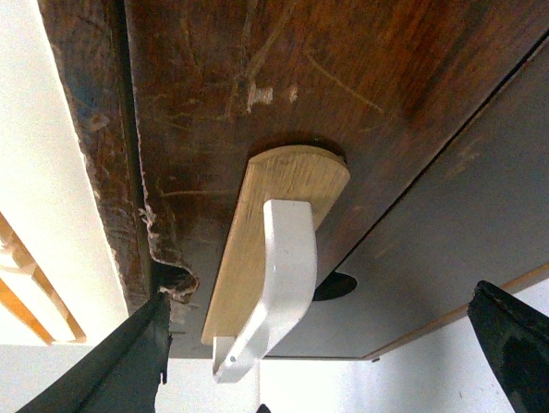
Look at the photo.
Is the point at (268, 137) nearer to the point the photo was taken from than the point at (187, 283)? Answer yes or no.

yes

camera to the point at (137, 110) distance pls
I need it in millimeters.

roughly 77 mm

Of the two, the point at (103, 217) and the point at (542, 357), which is closest to the camera?

the point at (542, 357)

What is the distance between the point at (455, 45) and the point at (234, 212), measured point to point? I need it in millimeters.

roughly 69 mm

How far would I have to move to get from the point at (187, 283) to the point at (268, 137) in a straight line? I need it in millimeters.

roughly 96 mm

